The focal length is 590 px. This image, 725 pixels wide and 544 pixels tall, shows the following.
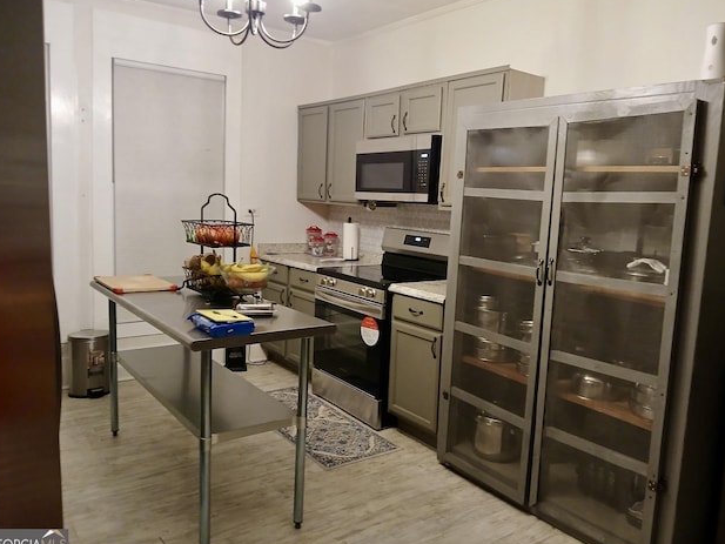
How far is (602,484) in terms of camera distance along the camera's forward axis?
250 centimetres

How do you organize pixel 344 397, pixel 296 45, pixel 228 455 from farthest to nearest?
pixel 296 45, pixel 344 397, pixel 228 455

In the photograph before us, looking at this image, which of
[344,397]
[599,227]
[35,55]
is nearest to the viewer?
[35,55]

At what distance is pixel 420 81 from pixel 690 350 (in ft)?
9.12

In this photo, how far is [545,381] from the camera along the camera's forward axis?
8.69ft

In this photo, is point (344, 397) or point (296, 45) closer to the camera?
point (344, 397)

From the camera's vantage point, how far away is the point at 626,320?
239 centimetres

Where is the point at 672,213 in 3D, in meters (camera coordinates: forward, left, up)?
(2.21, -1.16, 0.22)

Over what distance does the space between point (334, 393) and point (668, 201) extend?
254 cm

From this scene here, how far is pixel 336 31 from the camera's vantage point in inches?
191

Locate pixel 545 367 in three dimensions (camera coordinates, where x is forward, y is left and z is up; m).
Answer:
(2.64, -0.82, -0.43)

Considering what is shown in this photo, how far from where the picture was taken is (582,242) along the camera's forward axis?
2.54 m

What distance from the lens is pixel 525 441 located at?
9.00 feet

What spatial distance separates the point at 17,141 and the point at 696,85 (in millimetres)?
2175

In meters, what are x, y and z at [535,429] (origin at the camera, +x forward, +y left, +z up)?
(2.70, -0.79, -0.72)

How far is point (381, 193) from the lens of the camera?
4.14 metres

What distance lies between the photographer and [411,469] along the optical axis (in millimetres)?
3189

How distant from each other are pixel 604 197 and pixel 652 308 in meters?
0.48

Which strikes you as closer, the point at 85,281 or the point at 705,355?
the point at 705,355

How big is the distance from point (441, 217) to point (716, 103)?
2.34 metres

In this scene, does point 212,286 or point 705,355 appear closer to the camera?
point 705,355

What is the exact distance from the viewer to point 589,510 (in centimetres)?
254

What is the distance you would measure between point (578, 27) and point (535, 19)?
325 millimetres
